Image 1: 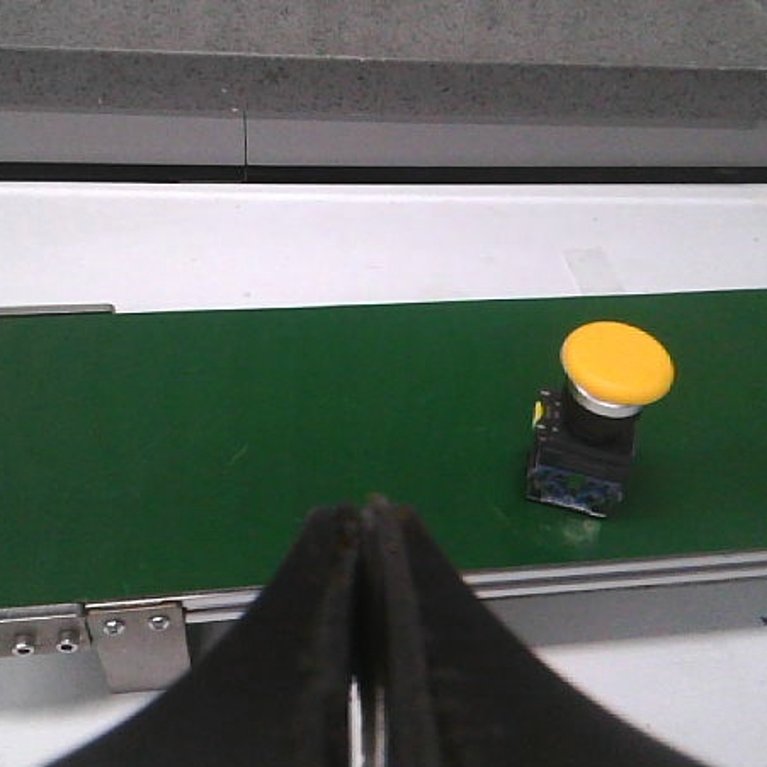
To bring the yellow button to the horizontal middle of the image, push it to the left.
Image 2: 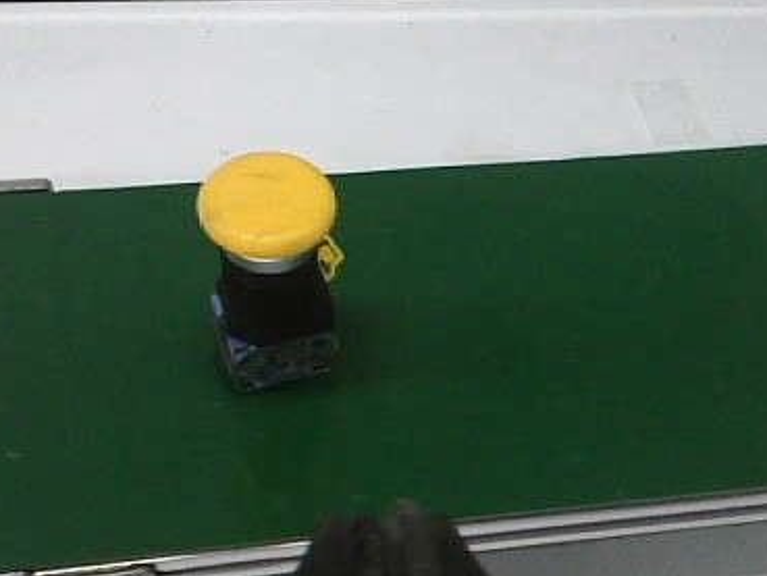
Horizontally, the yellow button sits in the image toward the left.
